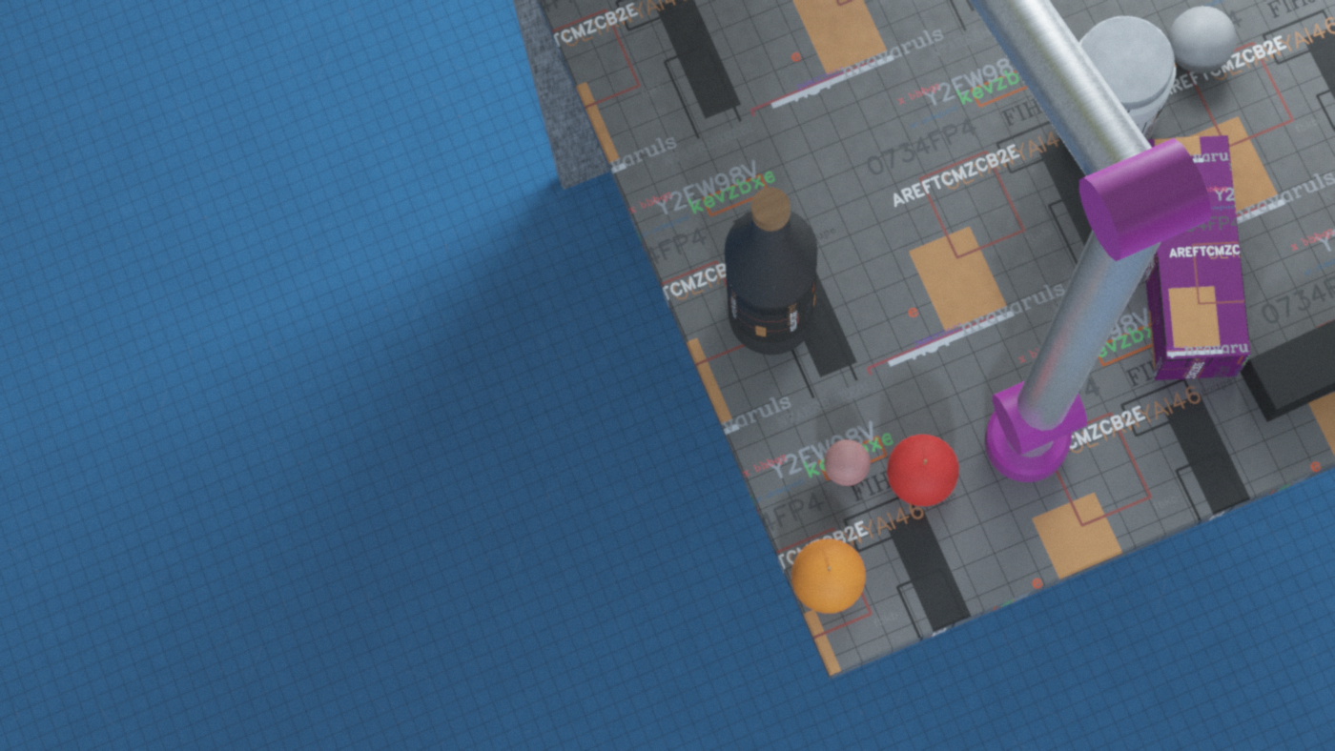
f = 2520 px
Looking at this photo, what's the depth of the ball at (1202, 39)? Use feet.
7.3 ft
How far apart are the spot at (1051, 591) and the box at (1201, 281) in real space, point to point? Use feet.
2.6 ft
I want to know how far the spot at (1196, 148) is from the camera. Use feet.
7.1 ft
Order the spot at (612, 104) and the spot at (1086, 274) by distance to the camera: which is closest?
The spot at (1086, 274)
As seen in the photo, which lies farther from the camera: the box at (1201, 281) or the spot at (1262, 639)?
The spot at (1262, 639)
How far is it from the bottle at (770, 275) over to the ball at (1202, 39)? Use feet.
1.6 ft
